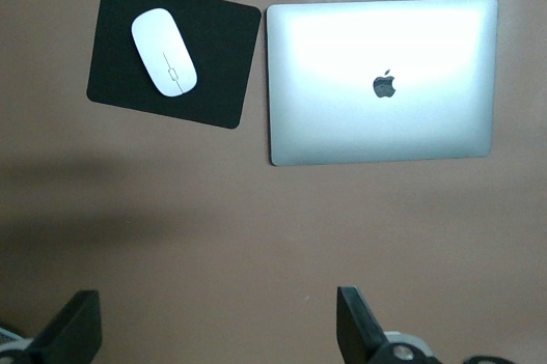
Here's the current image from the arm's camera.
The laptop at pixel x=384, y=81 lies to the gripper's right.
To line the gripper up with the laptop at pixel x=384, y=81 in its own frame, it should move 19.2 centimeters right and 11.4 centimeters up.
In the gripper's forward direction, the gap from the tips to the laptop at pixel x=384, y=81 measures 37.8 centimeters.
